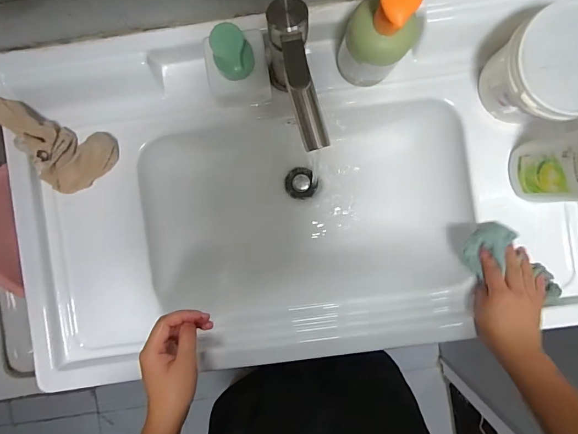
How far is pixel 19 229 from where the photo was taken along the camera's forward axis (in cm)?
51.6

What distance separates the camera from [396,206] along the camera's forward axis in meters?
0.648

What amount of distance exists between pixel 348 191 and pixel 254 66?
293mm

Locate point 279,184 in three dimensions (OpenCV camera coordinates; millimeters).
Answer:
(-18, -58, 664)

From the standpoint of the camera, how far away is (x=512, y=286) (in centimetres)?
48.7

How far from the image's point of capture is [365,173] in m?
0.654

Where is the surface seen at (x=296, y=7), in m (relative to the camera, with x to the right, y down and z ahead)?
(0.007, -0.202, 0.358)

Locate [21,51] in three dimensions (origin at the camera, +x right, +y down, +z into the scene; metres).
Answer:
(-0.354, -0.219, 0.488)

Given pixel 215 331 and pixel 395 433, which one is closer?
pixel 395 433

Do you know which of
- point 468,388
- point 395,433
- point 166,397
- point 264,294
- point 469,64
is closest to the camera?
point 166,397

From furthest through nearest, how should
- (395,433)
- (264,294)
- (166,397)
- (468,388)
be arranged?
(468,388), (264,294), (395,433), (166,397)

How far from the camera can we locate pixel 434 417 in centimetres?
128.4

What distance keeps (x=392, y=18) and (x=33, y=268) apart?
550 millimetres

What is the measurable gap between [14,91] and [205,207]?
0.985 feet

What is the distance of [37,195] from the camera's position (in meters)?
0.525

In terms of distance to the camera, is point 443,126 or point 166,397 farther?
point 443,126

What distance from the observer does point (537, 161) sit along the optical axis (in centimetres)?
46.1

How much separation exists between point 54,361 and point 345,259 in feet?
1.551

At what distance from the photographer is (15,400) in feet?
4.350

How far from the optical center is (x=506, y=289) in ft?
1.597

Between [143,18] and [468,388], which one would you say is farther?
[468,388]

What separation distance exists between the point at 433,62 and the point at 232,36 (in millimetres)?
295

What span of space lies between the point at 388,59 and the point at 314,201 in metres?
0.305
